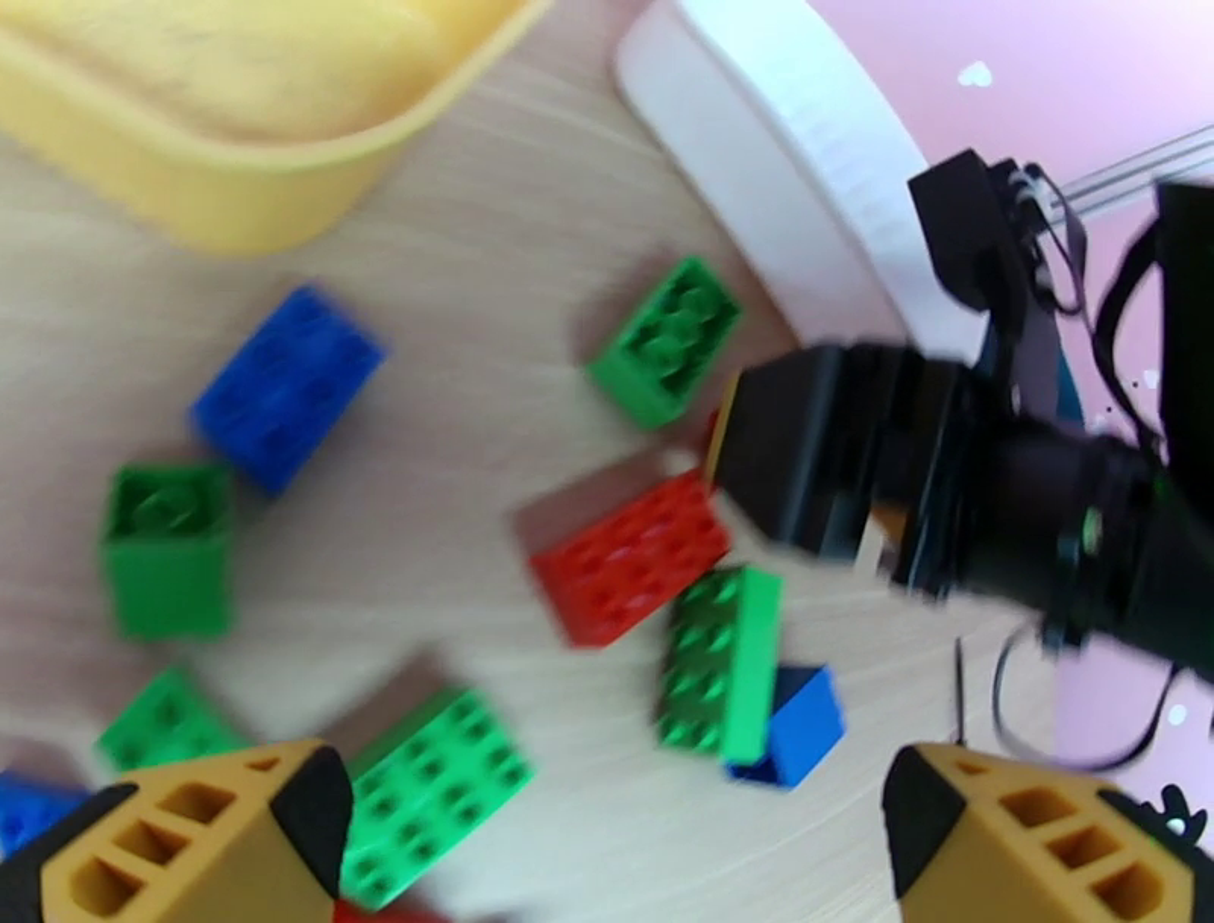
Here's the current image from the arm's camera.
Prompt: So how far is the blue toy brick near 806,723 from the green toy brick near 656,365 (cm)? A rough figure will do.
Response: approx. 13 cm

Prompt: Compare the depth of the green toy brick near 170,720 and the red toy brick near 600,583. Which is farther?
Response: the red toy brick

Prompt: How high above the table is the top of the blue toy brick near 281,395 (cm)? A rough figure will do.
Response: approx. 2 cm

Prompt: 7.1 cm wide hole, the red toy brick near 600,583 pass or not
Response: yep

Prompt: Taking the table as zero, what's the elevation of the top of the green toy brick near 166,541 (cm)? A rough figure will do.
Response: approx. 3 cm

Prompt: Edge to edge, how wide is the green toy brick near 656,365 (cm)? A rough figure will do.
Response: approx. 3 cm

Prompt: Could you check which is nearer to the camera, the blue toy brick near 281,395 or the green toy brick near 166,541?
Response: the green toy brick

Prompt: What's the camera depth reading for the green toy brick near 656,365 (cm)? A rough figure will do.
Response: approx. 21 cm

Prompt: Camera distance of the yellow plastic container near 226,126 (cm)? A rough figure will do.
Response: approx. 15 cm

